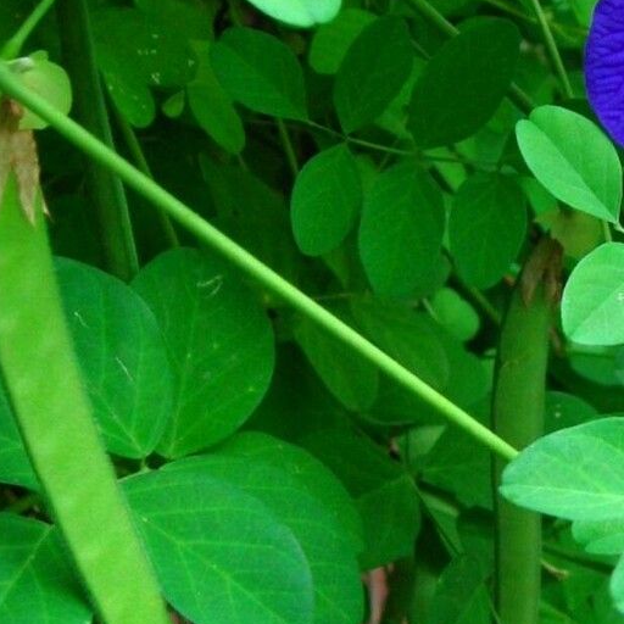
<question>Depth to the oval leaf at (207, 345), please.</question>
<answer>280 mm.</answer>
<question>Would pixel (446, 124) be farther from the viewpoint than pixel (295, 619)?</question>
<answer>Yes.</answer>
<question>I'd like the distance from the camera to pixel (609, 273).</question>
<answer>253 mm.</answer>
